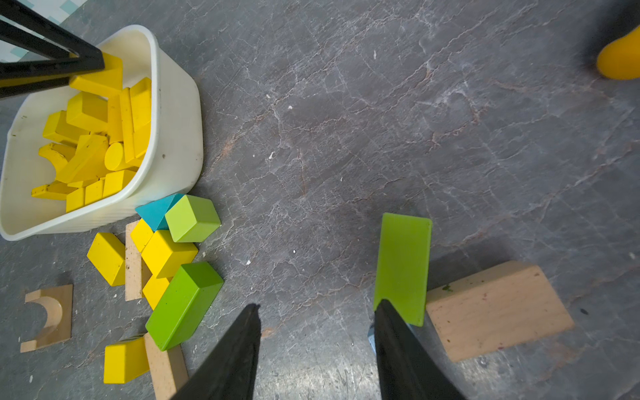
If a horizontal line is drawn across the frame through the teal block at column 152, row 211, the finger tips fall below it.
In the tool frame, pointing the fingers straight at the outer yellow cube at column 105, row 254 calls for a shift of 23.8 cm left and 8.3 cm down.
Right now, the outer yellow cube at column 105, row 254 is 28.5 cm from the gripper tips.
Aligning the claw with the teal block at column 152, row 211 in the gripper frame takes 15.9 cm left and 2.4 cm down.
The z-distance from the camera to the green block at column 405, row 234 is 13.9 cm.
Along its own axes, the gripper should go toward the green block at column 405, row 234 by 5.6 cm right and 0.4 cm up.
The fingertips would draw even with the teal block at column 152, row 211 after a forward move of 12.3 cm.
